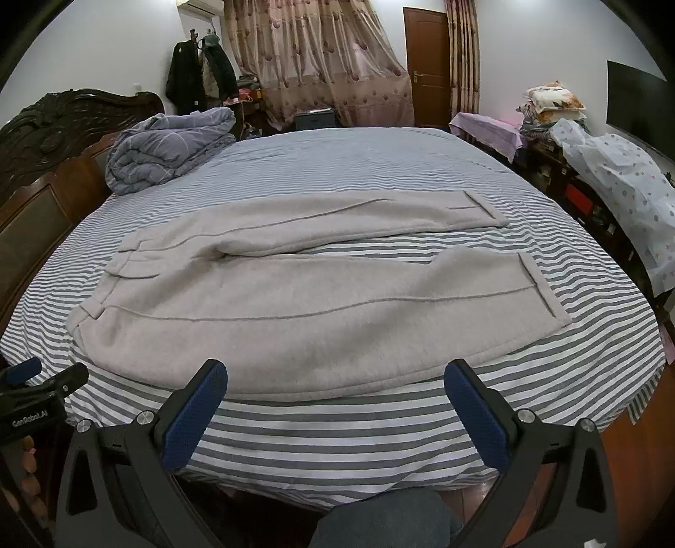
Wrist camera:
Tell me the distance from the viewpoint to pixel (427, 177).
A: 68 in
B: 24 in
C: 48 in
D: 34 in
Answer: B
Tell me the distance from the viewpoint to pixel (524, 226).
A: 16 in
B: 10 in
Answer: A
Tell me the distance from the viewpoint to pixel (371, 151).
A: 32 in
B: 21 in
Answer: A
Tell me the distance from the viewpoint to pixel (257, 279).
A: 14 in
B: 9 in
C: 20 in
Answer: A
Tell me the distance from the viewpoint to pixel (229, 109).
A: 49 in
B: 83 in
C: 140 in
Answer: A
Tell me the distance from the viewpoint to pixel (128, 397).
A: 41 in
B: 19 in
C: 9 in
Answer: C
Along the viewing direction, how far away is pixel (489, 104)?
A: 43 in
B: 86 in
Answer: B
